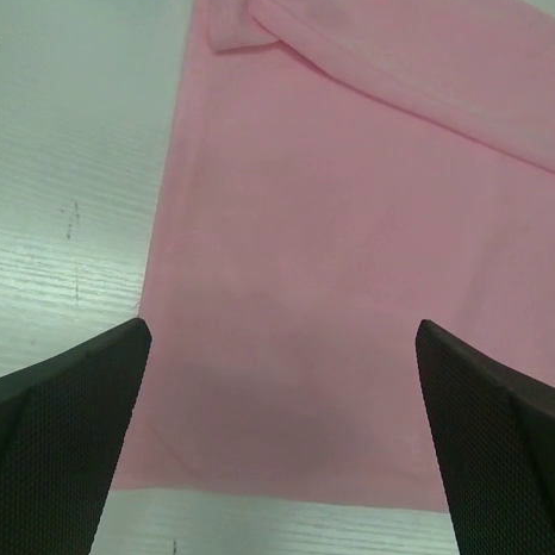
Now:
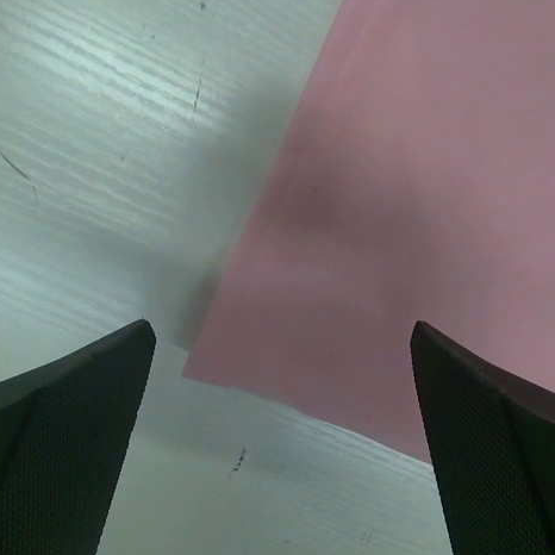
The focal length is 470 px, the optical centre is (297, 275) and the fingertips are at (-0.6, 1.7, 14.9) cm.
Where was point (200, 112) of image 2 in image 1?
[81, 299]
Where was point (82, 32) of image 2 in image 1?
out of view
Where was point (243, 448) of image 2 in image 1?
[174, 541]
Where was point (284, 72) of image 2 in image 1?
[130, 260]
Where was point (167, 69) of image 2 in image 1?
[53, 279]
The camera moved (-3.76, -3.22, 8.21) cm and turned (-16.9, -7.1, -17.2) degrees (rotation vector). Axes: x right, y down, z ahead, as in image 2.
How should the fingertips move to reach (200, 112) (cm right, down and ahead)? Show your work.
Same point in image 1: (81, 299)
Lens distortion: small, but the point shifts too little to triangulate reliably
Depth by eye ≈ 16.4 cm
Right of the camera = (x − centre x) × depth / focal length = (200 − 297) × 16.4 / 470 = -3.4 cm
Down from the camera = (y − centre y) × depth / focal length = (112 − 275) × 16.4 / 470 = -5.7 cm
From the fingertips = (right, down, depth) − fingertips = (-3.4, -5.7, 16.4) − (-0.6, 1.7, 14.9) = (-2.8, -7.4, 1.5) cm
Between the fingers? no
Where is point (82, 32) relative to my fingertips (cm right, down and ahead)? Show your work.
Same point in image 1: out of view, so can't triangulate
Depth by eye ≈ 15.4 cm
Right of the camera ≈ -7.2 cm
Down from the camera ≈ -8.1 cm
From the fingertips = (right, down, depth) − fingertips = (-7.2, -8.1, 15.4) − (-0.6, 1.7, 14.9) = (-6.6, -9.8, 0.5) cm
Between the fingers? no
